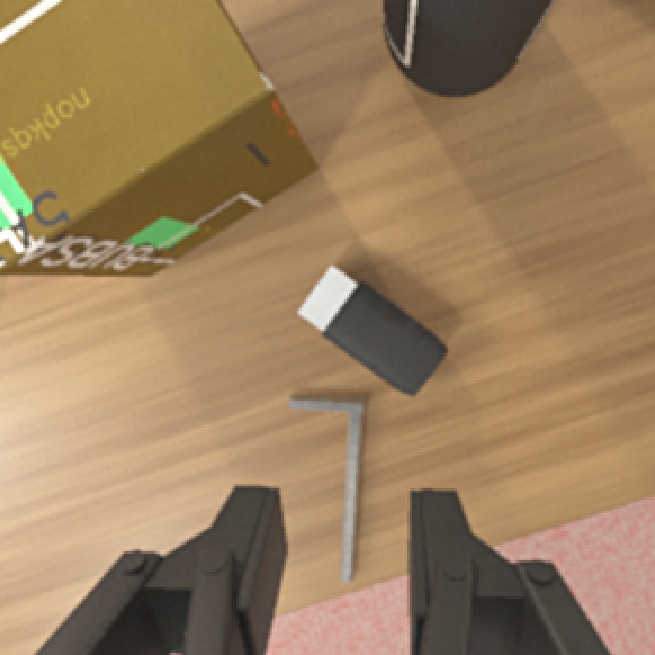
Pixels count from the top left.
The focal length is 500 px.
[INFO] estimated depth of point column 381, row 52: 19 cm
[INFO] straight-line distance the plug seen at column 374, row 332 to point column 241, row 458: 8 cm
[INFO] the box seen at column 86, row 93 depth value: 12 cm
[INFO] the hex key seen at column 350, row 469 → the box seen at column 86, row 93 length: 15 cm
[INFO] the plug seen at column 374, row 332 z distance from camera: 18 cm
